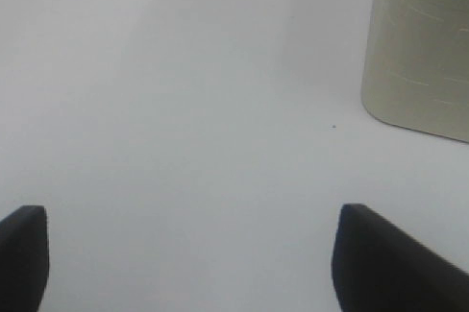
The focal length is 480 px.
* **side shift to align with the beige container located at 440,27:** Right 19.5 cm.
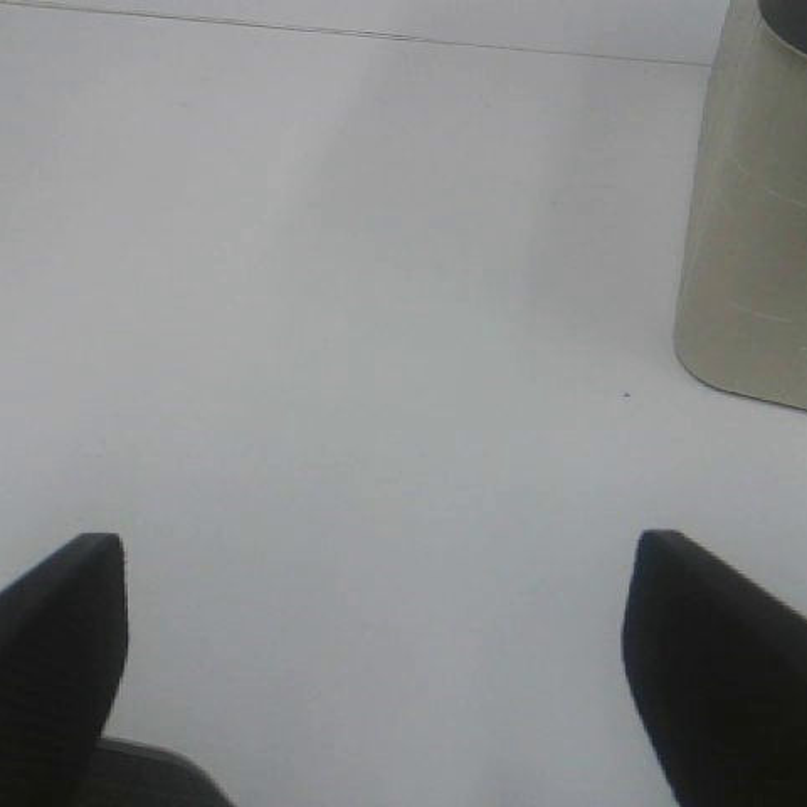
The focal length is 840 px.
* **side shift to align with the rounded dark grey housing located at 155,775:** Left 8.2 cm.
